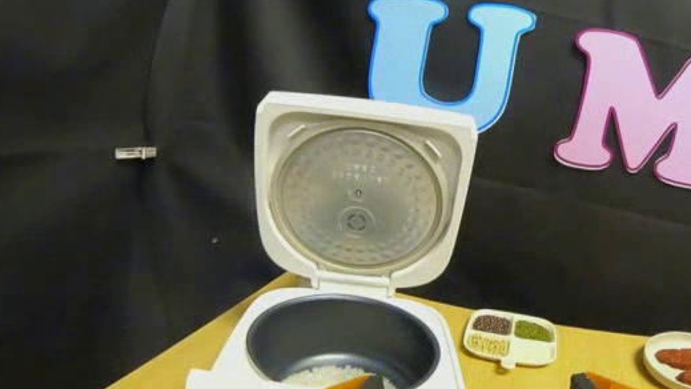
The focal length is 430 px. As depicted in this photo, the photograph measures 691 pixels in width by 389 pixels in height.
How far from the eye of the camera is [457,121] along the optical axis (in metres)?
0.415

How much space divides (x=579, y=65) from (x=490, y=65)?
0.545 feet

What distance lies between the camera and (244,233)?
38.35 inches

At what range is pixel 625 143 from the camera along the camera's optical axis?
644 millimetres

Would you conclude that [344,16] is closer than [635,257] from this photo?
No

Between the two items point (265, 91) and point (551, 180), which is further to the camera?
point (265, 91)

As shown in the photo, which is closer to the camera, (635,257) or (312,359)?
(312,359)

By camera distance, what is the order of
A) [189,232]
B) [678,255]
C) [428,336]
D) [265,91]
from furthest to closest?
[189,232], [265,91], [678,255], [428,336]

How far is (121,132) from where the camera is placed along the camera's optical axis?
2.818ft

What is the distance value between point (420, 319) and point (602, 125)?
52.2 centimetres

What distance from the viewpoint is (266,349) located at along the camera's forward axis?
44.0 cm

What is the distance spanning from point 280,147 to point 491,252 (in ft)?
1.678

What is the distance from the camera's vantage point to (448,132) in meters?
0.419

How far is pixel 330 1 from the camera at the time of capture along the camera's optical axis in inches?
31.39

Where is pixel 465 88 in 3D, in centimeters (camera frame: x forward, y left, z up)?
(73.8, -21.3, 22.3)

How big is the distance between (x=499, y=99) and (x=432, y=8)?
240mm

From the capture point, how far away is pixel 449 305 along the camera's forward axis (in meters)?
0.788

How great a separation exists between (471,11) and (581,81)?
0.254 metres

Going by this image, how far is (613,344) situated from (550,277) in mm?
198

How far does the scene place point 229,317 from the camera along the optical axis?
69.5 centimetres

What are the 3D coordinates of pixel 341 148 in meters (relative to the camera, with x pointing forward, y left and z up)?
(0.450, 0.005, 0.055)

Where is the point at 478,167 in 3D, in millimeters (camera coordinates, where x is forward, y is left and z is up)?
(761, -245, 58)

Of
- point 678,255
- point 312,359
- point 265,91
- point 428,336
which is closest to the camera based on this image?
point 428,336
